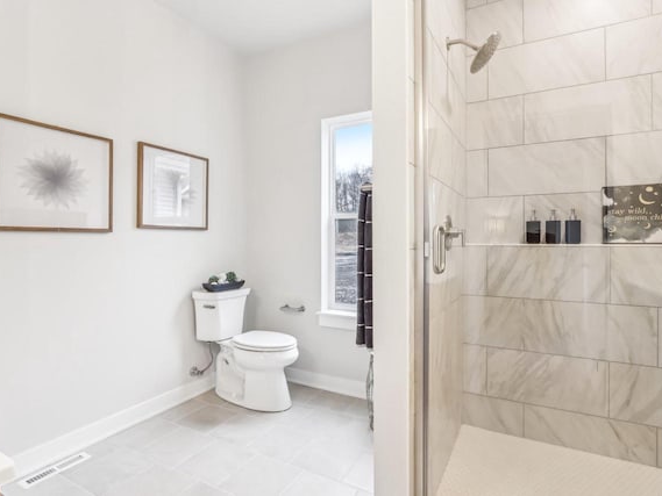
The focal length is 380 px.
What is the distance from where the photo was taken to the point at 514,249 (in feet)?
5.79

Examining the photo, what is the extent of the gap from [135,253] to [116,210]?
0.29 metres

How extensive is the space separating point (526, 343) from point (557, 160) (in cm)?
85

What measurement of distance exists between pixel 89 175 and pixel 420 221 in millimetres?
1891

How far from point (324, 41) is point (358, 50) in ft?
1.05

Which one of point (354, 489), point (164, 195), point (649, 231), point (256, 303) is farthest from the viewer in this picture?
point (256, 303)

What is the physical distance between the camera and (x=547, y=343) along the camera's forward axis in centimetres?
172

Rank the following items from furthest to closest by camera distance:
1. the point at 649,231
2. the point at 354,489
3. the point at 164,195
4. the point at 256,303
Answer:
the point at 256,303 → the point at 164,195 → the point at 354,489 → the point at 649,231

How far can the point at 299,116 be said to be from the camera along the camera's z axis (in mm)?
2971

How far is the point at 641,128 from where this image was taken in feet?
4.73

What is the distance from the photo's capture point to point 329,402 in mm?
2642

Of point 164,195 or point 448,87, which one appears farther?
point 164,195

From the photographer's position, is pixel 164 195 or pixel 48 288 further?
pixel 164 195

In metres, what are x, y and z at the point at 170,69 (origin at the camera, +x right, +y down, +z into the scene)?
(-1.09, -1.22, 2.61)

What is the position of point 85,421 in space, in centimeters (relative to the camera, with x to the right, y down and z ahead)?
(-135, 96, 214)

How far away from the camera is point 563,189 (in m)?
1.66

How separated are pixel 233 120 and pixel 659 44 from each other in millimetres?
2674

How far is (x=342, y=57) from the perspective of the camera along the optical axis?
9.11 feet

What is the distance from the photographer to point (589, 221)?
160 centimetres

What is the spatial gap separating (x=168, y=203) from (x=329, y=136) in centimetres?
127

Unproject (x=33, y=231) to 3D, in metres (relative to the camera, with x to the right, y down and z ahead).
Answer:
(-1.48, -0.08, 1.93)

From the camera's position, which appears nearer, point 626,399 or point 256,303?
point 626,399

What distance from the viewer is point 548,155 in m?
1.70
